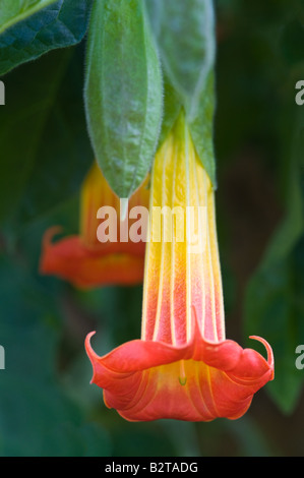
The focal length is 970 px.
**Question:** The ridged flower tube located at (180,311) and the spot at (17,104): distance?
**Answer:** 0.182 m

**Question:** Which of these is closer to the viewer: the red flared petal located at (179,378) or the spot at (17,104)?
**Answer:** the red flared petal located at (179,378)

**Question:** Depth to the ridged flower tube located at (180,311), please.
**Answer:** 0.478 m

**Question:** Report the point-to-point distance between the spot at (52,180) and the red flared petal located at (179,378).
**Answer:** 0.192 m

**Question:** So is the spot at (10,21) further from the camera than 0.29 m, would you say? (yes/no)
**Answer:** yes

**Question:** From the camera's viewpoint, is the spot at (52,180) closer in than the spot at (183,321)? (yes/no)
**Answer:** no

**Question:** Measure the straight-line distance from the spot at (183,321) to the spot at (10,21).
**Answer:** 0.165 m

